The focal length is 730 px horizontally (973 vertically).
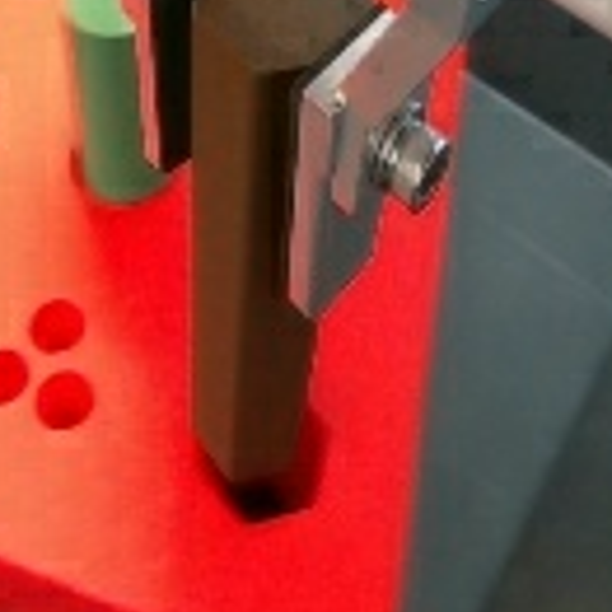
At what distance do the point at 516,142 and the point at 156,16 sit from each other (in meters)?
0.245

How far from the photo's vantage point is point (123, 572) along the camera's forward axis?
0.590ft

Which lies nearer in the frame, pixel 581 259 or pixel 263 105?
pixel 263 105

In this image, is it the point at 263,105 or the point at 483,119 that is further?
the point at 483,119

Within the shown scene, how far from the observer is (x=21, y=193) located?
9.21 inches

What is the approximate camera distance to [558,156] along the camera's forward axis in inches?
13.57

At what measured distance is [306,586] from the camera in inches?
7.26

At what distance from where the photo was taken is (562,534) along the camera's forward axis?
0.239 meters

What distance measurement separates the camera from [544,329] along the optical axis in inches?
11.70

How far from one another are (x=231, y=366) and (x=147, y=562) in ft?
0.159

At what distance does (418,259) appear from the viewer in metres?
0.239

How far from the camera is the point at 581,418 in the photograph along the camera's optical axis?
0.275 metres

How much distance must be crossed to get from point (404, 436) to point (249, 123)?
10.4 cm

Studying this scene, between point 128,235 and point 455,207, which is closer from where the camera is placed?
point 128,235

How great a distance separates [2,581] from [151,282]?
7.9 centimetres

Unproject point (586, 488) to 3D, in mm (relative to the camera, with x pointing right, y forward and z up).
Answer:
(90, 247, -45)

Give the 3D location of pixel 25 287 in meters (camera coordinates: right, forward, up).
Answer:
(-0.086, 0.217, 0.004)

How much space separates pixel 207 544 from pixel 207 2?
0.104 metres

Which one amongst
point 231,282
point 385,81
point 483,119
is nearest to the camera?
point 385,81

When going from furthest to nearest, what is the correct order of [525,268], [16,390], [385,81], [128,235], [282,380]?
[525,268]
[128,235]
[16,390]
[282,380]
[385,81]

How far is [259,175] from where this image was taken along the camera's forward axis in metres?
0.133

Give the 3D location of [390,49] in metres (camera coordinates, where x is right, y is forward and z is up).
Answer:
(0.012, 0.112, 0.029)

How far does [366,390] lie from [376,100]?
0.111 meters
